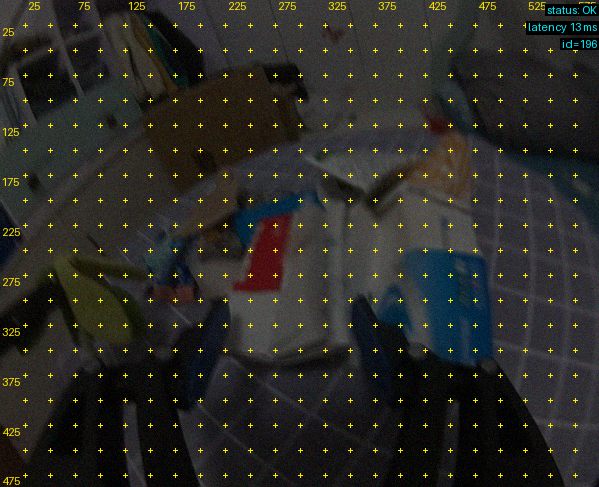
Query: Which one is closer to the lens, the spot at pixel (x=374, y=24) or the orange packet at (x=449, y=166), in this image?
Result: orange packet at (x=449, y=166)
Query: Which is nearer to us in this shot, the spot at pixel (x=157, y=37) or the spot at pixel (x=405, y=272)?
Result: spot at pixel (x=405, y=272)
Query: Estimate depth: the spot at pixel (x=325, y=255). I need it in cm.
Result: 14.6
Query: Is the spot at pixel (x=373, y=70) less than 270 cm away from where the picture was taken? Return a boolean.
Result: True
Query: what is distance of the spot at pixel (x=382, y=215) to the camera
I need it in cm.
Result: 15.8
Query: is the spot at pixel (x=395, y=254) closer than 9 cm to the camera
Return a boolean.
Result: False
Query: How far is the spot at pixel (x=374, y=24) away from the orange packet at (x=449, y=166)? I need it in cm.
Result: 133.7
